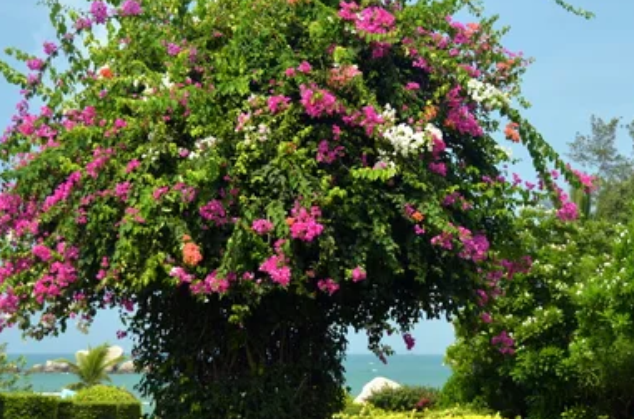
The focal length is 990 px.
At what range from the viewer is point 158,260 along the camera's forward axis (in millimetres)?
9982

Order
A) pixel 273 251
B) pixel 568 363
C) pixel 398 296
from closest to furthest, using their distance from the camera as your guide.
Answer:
pixel 273 251 → pixel 398 296 → pixel 568 363

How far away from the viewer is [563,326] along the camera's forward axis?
24.0 metres

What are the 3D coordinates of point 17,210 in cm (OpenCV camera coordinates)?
(-359, 1, 1189)

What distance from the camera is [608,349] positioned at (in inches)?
903

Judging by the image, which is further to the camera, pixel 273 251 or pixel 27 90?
pixel 27 90

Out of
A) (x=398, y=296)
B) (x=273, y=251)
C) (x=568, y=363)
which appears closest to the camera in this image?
(x=273, y=251)

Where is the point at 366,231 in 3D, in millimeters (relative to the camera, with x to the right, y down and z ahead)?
(517, 232, 10279)

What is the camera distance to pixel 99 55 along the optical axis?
1181cm

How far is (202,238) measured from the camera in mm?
10263

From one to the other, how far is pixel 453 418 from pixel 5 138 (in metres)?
13.3

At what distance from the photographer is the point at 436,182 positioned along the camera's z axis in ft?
35.9

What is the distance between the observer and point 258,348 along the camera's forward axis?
11.4 metres

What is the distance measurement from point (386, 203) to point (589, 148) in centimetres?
3614

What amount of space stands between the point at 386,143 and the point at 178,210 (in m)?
2.31

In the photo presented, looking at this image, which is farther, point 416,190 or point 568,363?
point 568,363

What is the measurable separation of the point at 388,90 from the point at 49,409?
10.1 meters

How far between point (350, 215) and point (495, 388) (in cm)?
1657

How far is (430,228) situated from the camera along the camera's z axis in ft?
34.4

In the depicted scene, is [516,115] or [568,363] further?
[568,363]

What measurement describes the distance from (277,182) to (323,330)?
8.21ft

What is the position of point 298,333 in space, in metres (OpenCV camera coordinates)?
(-0.22, 1.47, 11.81)

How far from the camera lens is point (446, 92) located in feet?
37.5
